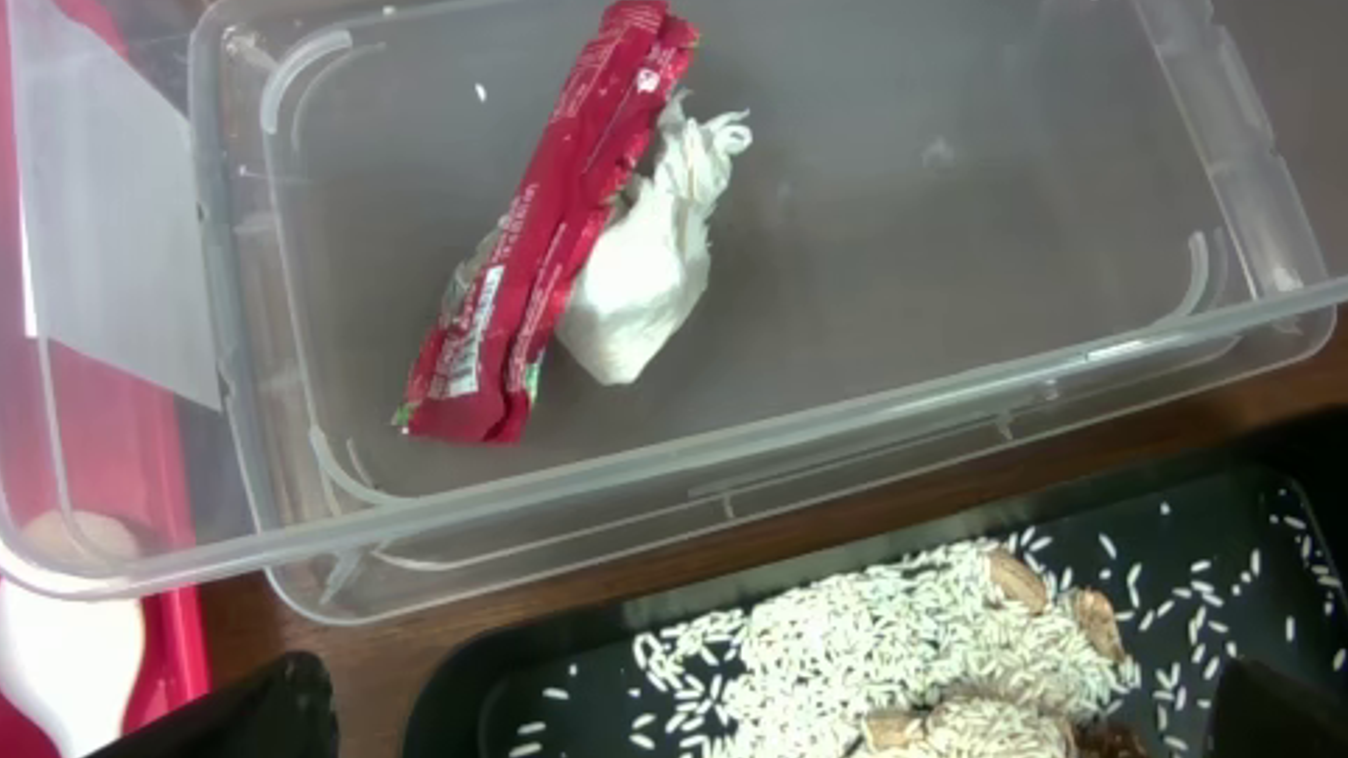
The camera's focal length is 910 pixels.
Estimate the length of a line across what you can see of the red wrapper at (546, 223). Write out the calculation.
Physical span ≈ 13.0 cm
Opposite edges: (450, 436), (648, 1)
Span in pixels = sqrt((648 - 450)^2 + (436 - 1)^2) = 478 px
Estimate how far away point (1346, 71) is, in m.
0.249
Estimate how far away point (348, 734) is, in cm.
22.2
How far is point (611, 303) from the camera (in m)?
0.224
